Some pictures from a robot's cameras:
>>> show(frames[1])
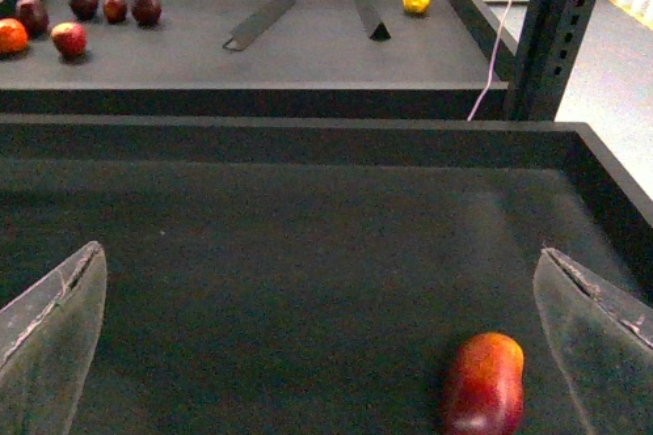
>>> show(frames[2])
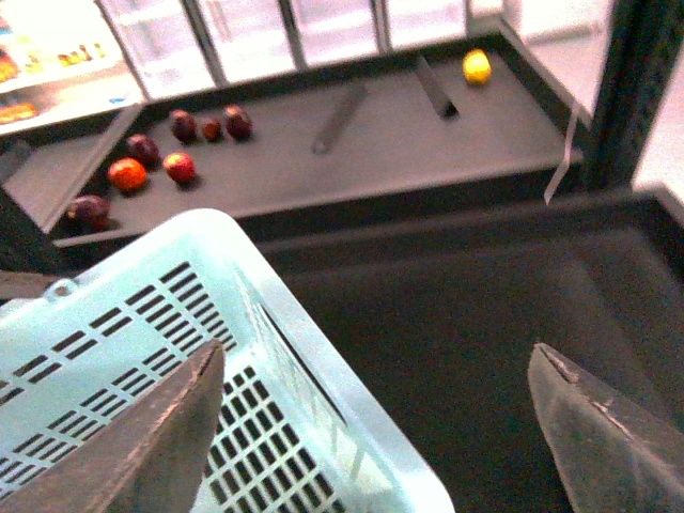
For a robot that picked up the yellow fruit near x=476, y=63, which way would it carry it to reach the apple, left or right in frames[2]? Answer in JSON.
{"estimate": "left"}

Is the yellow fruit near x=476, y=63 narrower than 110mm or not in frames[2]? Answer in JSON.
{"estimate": true}

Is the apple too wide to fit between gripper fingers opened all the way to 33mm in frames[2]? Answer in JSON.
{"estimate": true}

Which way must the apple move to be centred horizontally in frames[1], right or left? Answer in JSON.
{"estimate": "right"}

